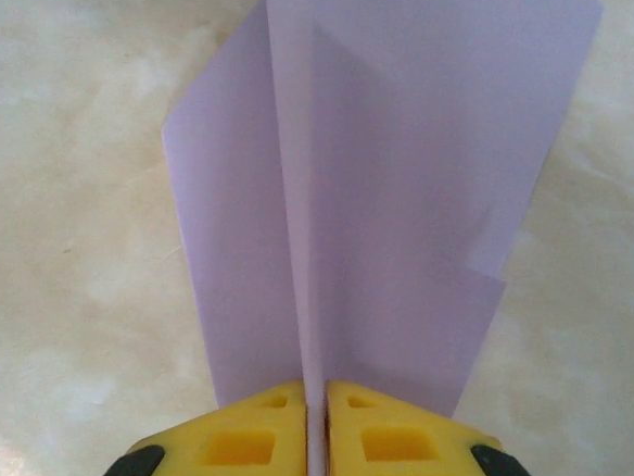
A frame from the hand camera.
point (x=598, y=234) or point (x=3, y=463) farther away - point (x=598, y=234)
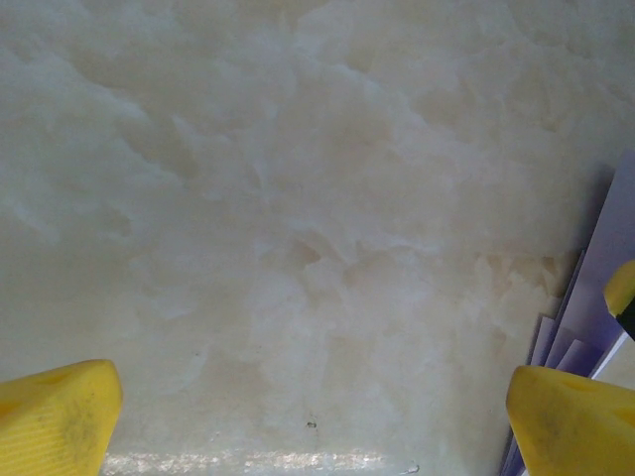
point (x=58, y=228) or point (x=432, y=130) farther away - point (x=432, y=130)
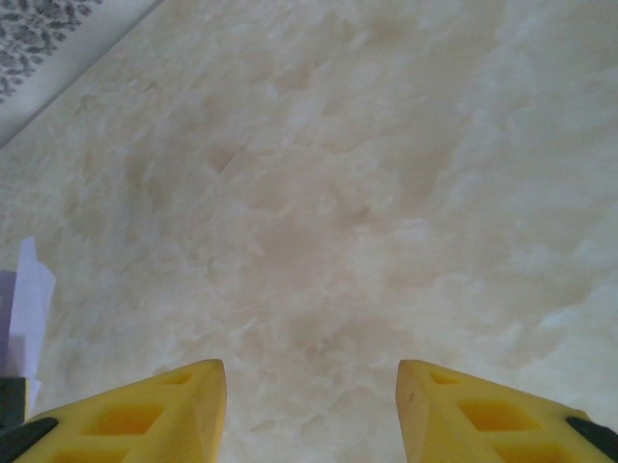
point (x=369, y=154) or point (x=200, y=433) farther away - point (x=369, y=154)
